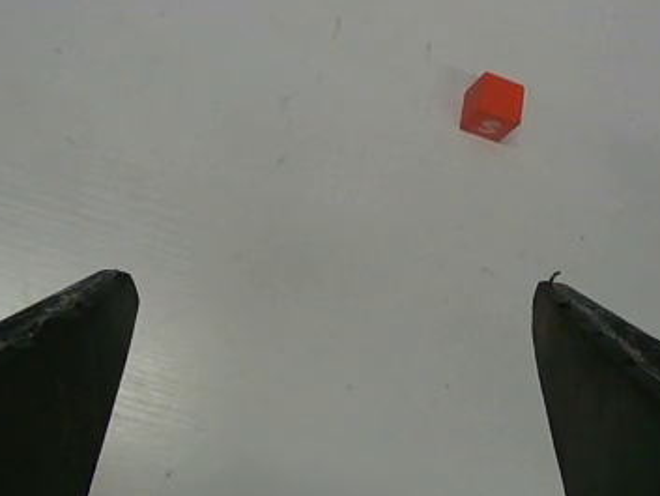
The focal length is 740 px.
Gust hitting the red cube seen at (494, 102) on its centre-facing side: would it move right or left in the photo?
Right.
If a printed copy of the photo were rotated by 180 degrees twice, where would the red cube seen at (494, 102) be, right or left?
Right.
